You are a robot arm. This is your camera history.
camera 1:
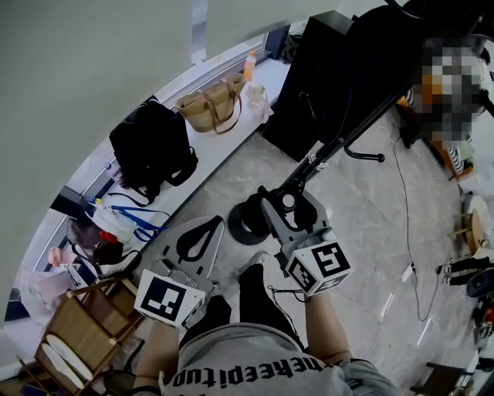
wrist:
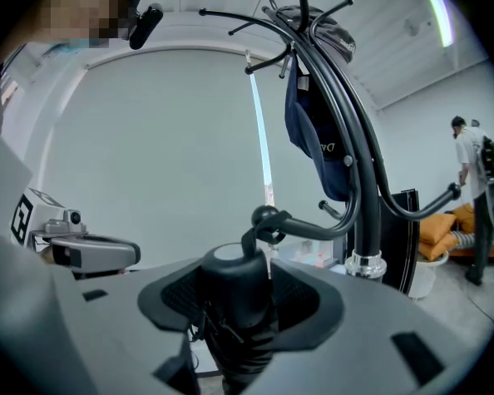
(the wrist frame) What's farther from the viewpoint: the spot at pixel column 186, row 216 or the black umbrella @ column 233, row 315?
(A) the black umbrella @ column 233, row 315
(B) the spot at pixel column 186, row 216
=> (B) the spot at pixel column 186, row 216
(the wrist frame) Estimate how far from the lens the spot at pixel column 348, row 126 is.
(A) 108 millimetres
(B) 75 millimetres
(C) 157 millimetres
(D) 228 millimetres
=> (A) 108 millimetres
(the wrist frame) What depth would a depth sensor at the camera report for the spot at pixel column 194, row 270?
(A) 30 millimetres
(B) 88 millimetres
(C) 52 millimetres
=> (B) 88 millimetres
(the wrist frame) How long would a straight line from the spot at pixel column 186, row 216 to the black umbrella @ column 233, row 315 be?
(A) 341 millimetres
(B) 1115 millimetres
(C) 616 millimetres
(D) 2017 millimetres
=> (C) 616 millimetres
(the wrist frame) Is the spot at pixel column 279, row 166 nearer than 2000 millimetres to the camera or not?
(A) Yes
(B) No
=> (A) Yes
